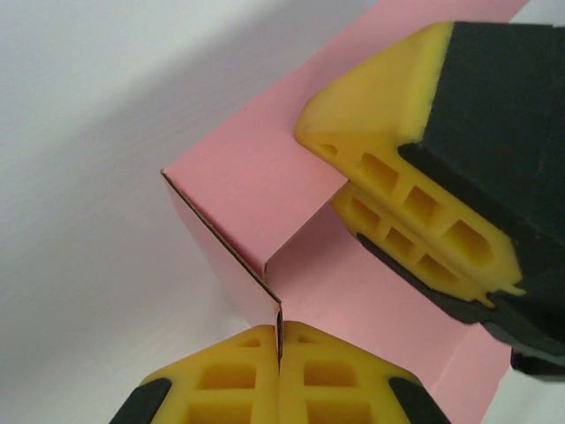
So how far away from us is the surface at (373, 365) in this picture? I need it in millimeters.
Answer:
68
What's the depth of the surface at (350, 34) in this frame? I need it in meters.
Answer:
0.112
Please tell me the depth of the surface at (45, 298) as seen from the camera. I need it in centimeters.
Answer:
16.4
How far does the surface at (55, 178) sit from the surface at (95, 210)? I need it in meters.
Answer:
0.026
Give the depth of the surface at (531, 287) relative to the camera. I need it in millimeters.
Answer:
76
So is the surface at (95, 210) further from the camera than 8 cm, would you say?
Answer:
Yes.
